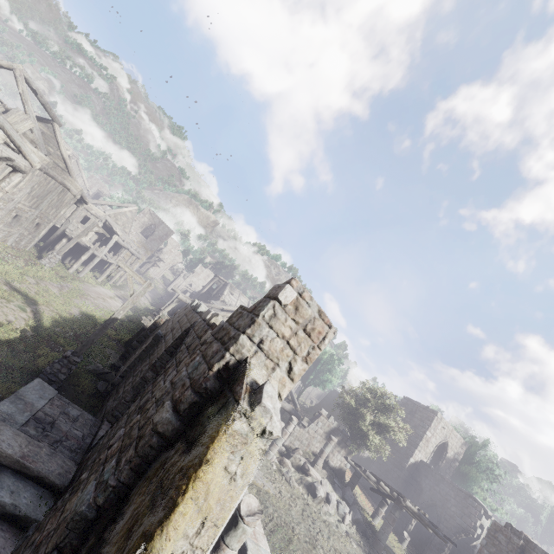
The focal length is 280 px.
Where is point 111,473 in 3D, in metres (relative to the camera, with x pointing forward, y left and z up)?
(3.82, 2.29, -2.72)

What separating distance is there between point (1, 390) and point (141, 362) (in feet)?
13.6

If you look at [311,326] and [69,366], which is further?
[69,366]

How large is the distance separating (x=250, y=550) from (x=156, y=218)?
48.3 meters

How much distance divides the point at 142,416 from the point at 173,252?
72.0 m

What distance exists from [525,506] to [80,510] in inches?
4356

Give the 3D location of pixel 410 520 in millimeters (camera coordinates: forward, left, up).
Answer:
(23453, -11323, -20631)

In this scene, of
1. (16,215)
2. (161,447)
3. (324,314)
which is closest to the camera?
(161,447)

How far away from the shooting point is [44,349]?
36.0 feet

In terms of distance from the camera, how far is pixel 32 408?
7.27 m

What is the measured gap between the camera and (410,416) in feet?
94.7

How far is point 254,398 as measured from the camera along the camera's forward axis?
357cm

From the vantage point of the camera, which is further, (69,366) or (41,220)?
(41,220)

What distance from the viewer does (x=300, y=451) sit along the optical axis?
19.8 m

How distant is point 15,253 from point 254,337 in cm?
2138

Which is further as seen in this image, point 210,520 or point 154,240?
point 154,240

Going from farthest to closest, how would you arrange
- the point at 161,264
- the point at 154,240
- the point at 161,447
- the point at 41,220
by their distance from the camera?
1. the point at 161,264
2. the point at 154,240
3. the point at 41,220
4. the point at 161,447

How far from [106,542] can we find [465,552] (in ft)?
105

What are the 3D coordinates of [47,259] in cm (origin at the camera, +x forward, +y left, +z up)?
(2008, 1666, 129)

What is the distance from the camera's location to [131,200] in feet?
174

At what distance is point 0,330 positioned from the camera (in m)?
9.87

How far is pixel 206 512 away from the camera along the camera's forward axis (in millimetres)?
2904

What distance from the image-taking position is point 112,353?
1623 centimetres
